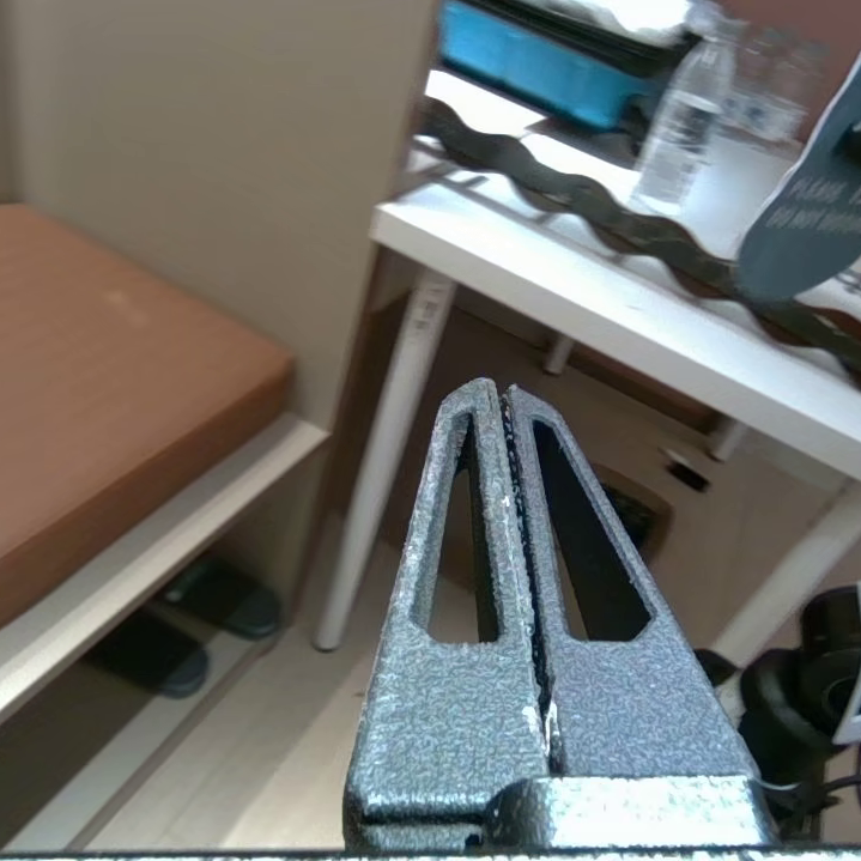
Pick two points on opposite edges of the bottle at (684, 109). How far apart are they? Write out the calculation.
Physical size ≈ 6.4 cm
Edges: (661, 101), (718, 122)
Size in pixels = √((718 − 661)² + (122 − 101)²) = 61 px
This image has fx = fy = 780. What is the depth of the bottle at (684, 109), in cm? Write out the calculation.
Depth = focal length × physical size ÷ size in pixels = 780 × 6.4 ÷ 61 = 81.8 cm
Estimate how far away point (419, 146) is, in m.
0.831
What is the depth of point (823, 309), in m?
0.730
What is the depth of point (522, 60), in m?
1.063
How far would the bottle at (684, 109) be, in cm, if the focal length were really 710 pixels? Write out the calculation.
Depth = focal length × physical size ÷ size in pixels = 710 × 6.4 ÷ 61 = 74.5 cm
